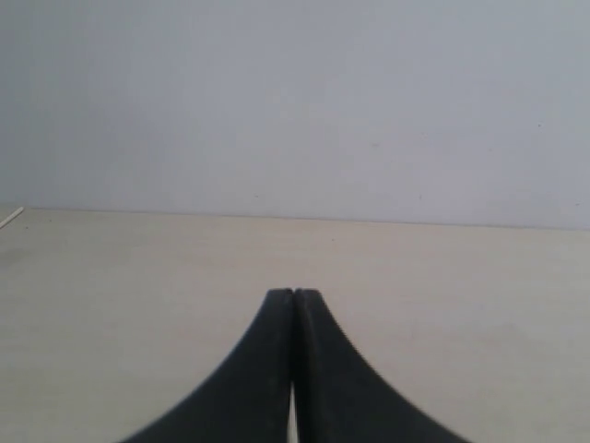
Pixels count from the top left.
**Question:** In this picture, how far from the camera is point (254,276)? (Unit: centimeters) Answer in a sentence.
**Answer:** The estimated depth of point (254,276) from the camera is 55.2 centimeters.

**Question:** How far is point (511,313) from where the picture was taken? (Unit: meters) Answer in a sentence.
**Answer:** In camera coordinates, point (511,313) has a depth of 0.510 meters.

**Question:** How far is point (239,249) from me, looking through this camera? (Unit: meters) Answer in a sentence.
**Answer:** Along the camera's viewing axis, point (239,249) is 0.611 meters out.

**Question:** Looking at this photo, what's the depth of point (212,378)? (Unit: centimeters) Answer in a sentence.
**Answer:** Along the camera's viewing axis, point (212,378) is 7.6 centimeters out.

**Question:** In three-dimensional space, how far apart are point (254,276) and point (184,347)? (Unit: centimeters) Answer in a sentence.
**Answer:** Point (254,276) and point (184,347) are 14.1 centimeters apart.

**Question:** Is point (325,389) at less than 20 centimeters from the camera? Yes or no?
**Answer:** Yes.

